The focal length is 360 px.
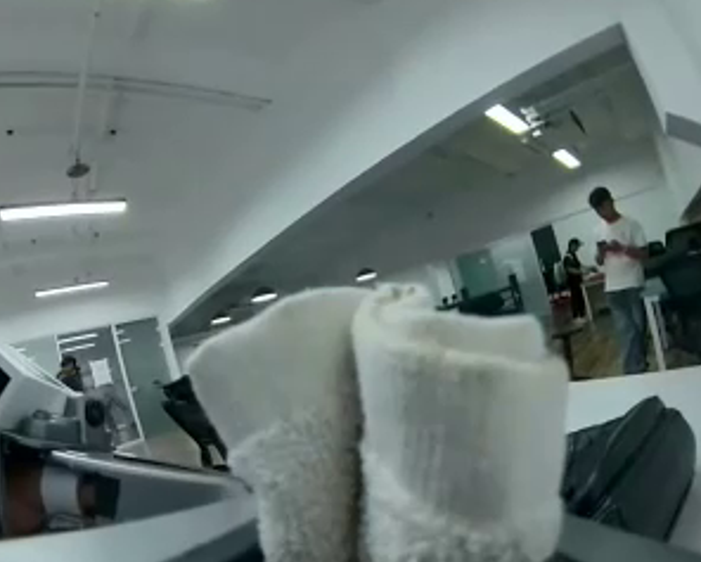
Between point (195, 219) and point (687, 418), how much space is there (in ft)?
18.85

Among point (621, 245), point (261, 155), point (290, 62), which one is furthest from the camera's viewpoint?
point (261, 155)

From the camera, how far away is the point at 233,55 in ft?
8.88

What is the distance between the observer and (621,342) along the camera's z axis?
2.53 meters

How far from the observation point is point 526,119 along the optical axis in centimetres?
366.1

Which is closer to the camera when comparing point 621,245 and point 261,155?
point 621,245

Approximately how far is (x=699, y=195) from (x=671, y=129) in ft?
5.92

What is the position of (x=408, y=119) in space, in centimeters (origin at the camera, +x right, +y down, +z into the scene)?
(36.5, -106.1, 223.0)

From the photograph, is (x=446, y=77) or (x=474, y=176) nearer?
(x=446, y=77)

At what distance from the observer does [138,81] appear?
2.57m

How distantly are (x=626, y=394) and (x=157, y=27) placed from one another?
330.1 cm

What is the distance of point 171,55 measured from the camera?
2.48m

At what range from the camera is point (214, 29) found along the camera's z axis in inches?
93.43

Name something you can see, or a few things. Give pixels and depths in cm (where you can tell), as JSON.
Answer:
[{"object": "cloth", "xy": [391, 432]}, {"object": "backpack", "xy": [633, 461], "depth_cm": 27.2}]

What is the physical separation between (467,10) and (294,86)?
1.75 meters

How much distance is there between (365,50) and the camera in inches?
96.02

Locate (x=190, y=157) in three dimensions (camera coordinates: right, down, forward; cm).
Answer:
(-203.9, -157.6, 431.8)

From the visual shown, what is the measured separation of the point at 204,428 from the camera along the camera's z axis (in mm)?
2113
